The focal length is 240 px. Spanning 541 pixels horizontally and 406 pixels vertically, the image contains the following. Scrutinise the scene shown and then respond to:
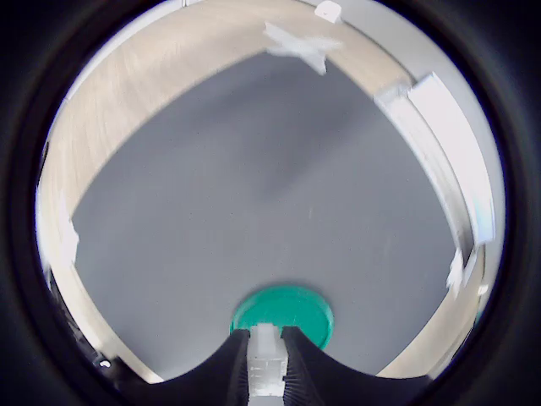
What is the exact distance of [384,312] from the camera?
7.32 inches

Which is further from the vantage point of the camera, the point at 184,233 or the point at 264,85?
the point at 264,85

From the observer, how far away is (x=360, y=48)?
0.724ft

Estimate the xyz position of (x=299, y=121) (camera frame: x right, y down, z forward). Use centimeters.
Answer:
(2.3, -7.6, 19.4)

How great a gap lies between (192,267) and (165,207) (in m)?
0.052

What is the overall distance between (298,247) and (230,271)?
0.182 ft

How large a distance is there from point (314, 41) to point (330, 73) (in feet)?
0.222

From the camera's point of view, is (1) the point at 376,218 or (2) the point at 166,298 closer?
(2) the point at 166,298

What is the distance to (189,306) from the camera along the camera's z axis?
0.551ft

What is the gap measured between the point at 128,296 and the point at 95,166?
13.8 centimetres

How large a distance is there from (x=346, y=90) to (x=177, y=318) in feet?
0.881

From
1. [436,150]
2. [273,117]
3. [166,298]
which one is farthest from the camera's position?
[436,150]

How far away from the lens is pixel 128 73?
7.05 inches

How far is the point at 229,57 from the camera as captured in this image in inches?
7.66

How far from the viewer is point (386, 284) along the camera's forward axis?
18.9cm

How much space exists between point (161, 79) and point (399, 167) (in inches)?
10.52

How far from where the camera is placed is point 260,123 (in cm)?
18.9

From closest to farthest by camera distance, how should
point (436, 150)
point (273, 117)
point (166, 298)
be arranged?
1. point (166, 298)
2. point (273, 117)
3. point (436, 150)

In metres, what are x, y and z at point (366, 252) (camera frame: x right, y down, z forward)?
(0.080, 0.037, 0.189)

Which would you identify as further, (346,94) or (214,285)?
(346,94)

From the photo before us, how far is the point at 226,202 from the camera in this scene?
180 mm

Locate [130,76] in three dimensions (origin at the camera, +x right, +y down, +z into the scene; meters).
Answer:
(-0.181, -0.170, 0.179)

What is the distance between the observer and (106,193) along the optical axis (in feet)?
0.546
